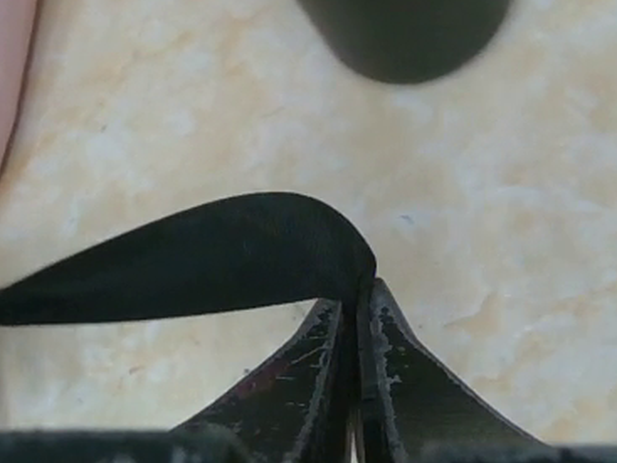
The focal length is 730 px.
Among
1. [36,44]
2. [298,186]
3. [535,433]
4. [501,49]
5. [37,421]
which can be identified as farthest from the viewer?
[36,44]

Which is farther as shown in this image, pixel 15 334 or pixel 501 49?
pixel 15 334

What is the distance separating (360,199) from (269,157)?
56 mm

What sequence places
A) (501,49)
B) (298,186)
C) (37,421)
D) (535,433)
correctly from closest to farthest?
(535,433) < (501,49) < (298,186) < (37,421)

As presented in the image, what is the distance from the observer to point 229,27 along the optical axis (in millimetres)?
403

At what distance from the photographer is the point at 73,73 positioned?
439 millimetres

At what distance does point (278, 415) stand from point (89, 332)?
329 mm

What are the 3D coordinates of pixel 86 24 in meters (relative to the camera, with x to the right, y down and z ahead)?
(-0.132, -0.125, 0.445)

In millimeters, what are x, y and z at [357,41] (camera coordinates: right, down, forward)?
(22, -84, 317)

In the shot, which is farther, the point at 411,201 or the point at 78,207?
the point at 78,207

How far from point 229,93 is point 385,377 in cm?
31.9

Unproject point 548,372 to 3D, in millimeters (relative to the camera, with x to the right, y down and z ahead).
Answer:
(100, 59, 298)

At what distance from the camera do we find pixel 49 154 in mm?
430

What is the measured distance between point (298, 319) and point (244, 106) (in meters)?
0.12

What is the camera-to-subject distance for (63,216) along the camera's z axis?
416mm

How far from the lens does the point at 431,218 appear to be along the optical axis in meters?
0.33

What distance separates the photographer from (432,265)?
1.076 ft

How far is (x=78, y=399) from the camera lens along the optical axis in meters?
0.38

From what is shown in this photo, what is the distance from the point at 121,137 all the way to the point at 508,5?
0.724ft

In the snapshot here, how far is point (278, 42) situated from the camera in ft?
1.27

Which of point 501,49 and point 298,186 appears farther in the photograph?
point 298,186

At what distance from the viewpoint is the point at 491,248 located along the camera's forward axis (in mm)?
319

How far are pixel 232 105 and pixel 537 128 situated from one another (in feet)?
0.53
